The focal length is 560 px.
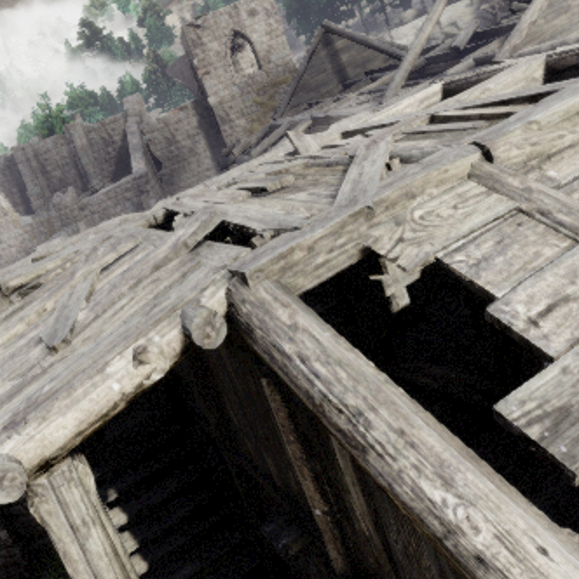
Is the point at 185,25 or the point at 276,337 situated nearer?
the point at 276,337

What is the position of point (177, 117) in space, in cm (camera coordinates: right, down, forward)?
(-773, -1161, 3676)

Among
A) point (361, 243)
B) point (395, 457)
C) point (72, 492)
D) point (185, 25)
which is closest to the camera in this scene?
point (395, 457)

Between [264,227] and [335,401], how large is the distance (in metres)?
1.99

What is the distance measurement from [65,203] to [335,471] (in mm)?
31407

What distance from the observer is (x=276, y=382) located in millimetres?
4782

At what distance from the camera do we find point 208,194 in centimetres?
807

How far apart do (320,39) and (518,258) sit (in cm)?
2702

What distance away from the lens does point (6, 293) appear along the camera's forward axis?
7678mm

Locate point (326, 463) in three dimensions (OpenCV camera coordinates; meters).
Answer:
(0.28, 1.45, 4.79)

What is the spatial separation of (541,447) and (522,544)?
0.71 meters

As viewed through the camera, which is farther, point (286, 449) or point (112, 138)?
point (112, 138)

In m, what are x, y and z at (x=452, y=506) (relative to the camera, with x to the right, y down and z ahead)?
(0.88, 1.21, 3.28)

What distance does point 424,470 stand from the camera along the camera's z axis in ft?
11.2

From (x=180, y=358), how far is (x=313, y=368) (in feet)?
3.90

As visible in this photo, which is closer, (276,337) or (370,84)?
(276,337)

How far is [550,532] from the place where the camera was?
3.14 metres

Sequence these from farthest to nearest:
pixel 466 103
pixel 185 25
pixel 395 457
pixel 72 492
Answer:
1. pixel 185 25
2. pixel 466 103
3. pixel 72 492
4. pixel 395 457

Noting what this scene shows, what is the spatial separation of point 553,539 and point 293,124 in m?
24.6

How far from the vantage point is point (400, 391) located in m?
3.82

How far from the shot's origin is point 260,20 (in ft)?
115

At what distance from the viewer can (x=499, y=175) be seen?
5.27 metres

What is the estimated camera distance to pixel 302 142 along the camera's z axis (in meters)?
9.45
